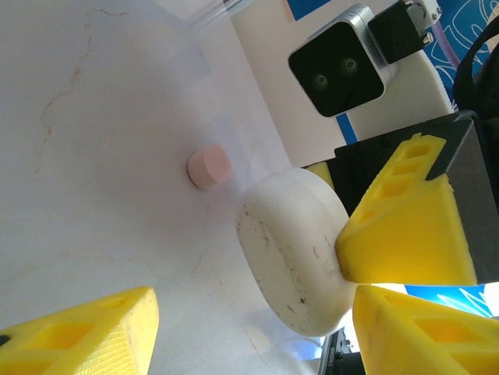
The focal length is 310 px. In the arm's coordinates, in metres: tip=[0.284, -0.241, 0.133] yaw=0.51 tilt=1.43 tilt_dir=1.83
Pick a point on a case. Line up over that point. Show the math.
Case: at (292, 250)
Spot straight below the gripper: (255, 301)
Offset right in the image ≈ -0.005 m (as if seen from straight overhead; perspective puts the point's pixel right of the landing spot)
Offset up in the image ≈ 0.009 m
Image right, in the arm's axes = (cos(yaw), sin(yaw)) = (cos(0.51), sin(0.51)) = (0.873, 0.488)
Image up, in the arm's axes = (-sin(yaw), cos(yaw)) = (-0.488, 0.873)
Move = offset right · image right + offset up · image up = -0.005 · (0.873, 0.488) + 0.009 · (-0.488, 0.873) = (-0.009, 0.005) m
New position = tip + move = (0.284, -0.241) + (-0.009, 0.005) = (0.275, -0.236) m
Length of the move = √((-0.009)² + 0.005²) = 0.010 m
Lined up before moving (within 0.02 m)? 0.010 < 0.02, so yes
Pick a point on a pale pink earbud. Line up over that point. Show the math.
Pale pink earbud: at (209, 166)
Spot straight below the gripper: (255, 301)
Offset right in the image ≈ 0.063 m (as if seen from straight overhead; perspective puts the point's pixel left of the landing spot)
Offset up in the image ≈ 0.195 m
Image right, in the arm's axes = (cos(yaw), sin(yaw)) = (cos(0.51), sin(0.51)) = (0.873, 0.488)
Image up, in the arm's axes = (-sin(yaw), cos(yaw)) = (-0.488, 0.873)
Move = offset right · image right + offset up · image up = 0.063 · (0.873, 0.488) + 0.195 · (-0.488, 0.873) = (-0.040, 0.201) m
New position = tip + move = (0.284, -0.241) + (-0.040, 0.201) = (0.244, -0.040) m
Length of the move = √((-0.040)² + 0.201²) = 0.205 m
Lined up before moving (within 0.02 m)? 0.205 ≥ 0.02, so no
